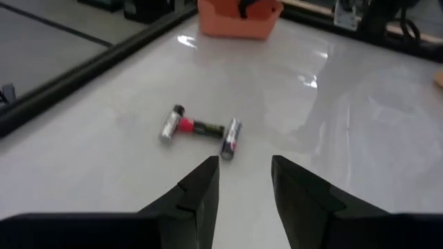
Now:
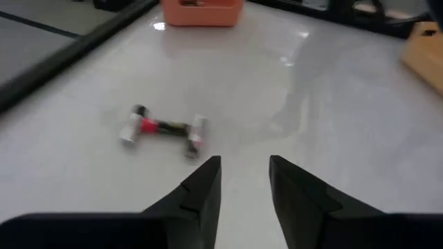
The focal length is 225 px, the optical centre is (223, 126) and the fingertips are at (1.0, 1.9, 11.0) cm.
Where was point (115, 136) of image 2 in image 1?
[154, 134]
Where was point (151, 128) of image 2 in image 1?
[188, 127]
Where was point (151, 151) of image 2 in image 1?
[187, 150]
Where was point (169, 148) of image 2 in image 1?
[204, 147]
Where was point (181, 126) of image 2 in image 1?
[217, 128]
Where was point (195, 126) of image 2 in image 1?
[231, 128]
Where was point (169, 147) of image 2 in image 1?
[204, 147]
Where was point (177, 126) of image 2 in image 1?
[213, 127]
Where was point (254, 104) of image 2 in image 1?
[284, 113]
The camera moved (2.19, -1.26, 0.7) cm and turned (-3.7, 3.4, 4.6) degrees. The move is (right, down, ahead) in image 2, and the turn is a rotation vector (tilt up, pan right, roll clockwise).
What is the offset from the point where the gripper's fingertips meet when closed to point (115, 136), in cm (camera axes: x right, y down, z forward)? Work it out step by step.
In image 1: (154, 134)
Lens distortion: small
Without the rotation = (154, 134) rotated by (3.7, -3.4, -4.6) degrees = (139, 126)
Parallax in x = 139 - 115 = 24 px
Pixels from centre = 139 - 223 = -84 px
Depth = (focal length · move right - pixels from centre · move ahead) / parallax = (225 · 2.19 - (-84) · 0.7) / 24 = (492.75 - (-58.8)) / 24 = 551.55 / 24 = 23.0 cm
Right of the camera = (x - centre x) · depth / focal length = (115 - 223) · 23.0 / 225 = -11.0 cm
Down from the camera = (y - centre y) · depth / focal length = (136 - 126) · 23.0 / 225 = 1.0 cm
From the fingertips = (right, down, depth) - fingertips = (-11.0, 1.0, 23.0) - (1.0, 1.9, 11.0) = (-12.0, -0.9, 12.0) cm
Would closing now pinch that exact spot? no
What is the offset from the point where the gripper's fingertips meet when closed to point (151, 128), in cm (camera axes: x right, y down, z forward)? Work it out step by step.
In image 1: (188, 127)
Lens distortion: small
Without the rotation = (188, 127) rotated by (3.7, -3.4, -4.6) degrees = (174, 116)
Parallax in x = 174 - 151 = 23 px
Pixels from centre = 174 - 223 = -49 px
Depth = (focal length · move right - pixels from centre · move ahead) / parallax = (225 · 2.19 - (-49) · 0.7) / 23 = (492.75 - (-34.3)) / 23 = 527.05 / 23 = 22.9 cm
Right of the camera = (x - centre x) · depth / focal length = (151 - 223) · 22.9 / 225 = -7.3 cm
Down from the camera = (y - centre y) · depth / focal length = (128 - 126) · 22.9 / 225 = 0.2 cm
From the fingertips = (right, down, depth) - fingertips = (-7.3, 0.2, 22.9) - (1.0, 1.9, 11.0) = (-8.3, -1.7, 11.9) cm
Would closing now pinch that exact spot? no
